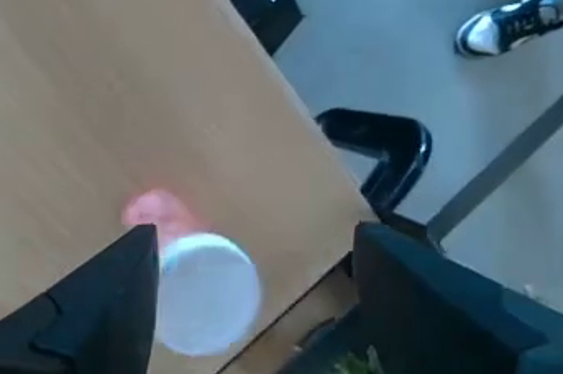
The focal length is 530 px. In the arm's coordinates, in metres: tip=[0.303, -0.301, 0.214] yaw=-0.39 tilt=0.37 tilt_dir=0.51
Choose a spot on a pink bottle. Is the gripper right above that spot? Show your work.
Pink bottle: at (191, 279)
Going straight down, the gripper lands at: (196, 192)
Gap right in the picture: about -0.014 m
Gap up in the picture: about -0.009 m
Picture right, in the arm's axes = (cos(yaw), sin(yaw)) = (cos(-0.39), sin(-0.39)) = (0.925, -0.380)
Picture up, in the arm's axes = (-sin(yaw), cos(yaw)) = (0.380, 0.925)
Move = gap right * picture right + gap up * picture up = -0.014 * (0.925, -0.380) + (-0.009) * (0.380, 0.925) = (-0.016, -0.003) m
New position = tip + move = (0.303, -0.301) + (-0.016, -0.003) = (0.287, -0.304) m
Length of the move = sqrt((-0.016)^2 + (-0.003)^2) = 0.016 m
Lined up (within 0.02 m)? 0.016 < 0.02, so yes
